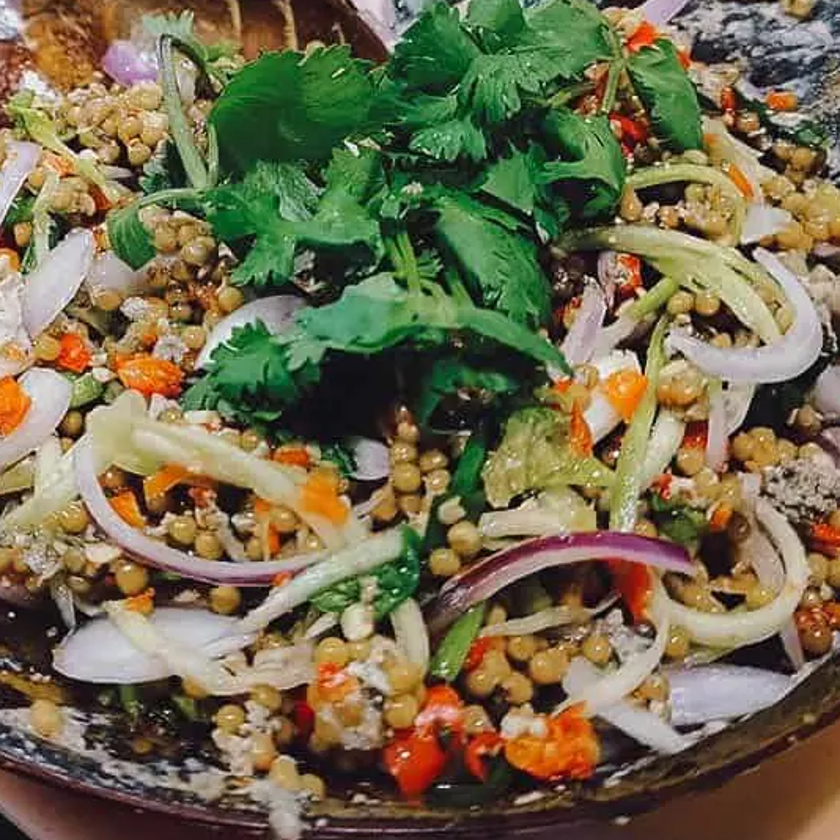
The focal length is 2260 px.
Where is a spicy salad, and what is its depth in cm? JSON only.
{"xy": [427, 389], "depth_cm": 33.7}
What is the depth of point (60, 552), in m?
0.342
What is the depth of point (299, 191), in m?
0.365
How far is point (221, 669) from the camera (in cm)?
33.1
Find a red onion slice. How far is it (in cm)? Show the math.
Position in the image: (552, 556)
Endpoints: (434, 600), (680, 548)
Size in the image = √((680 − 434)² + (600 − 548)²) = 251 px
Real size ≈ 3.7 cm
Distance from the camera = focal length × real size / size in the image = 2260 × 3.7 / 251 = 33.3 cm
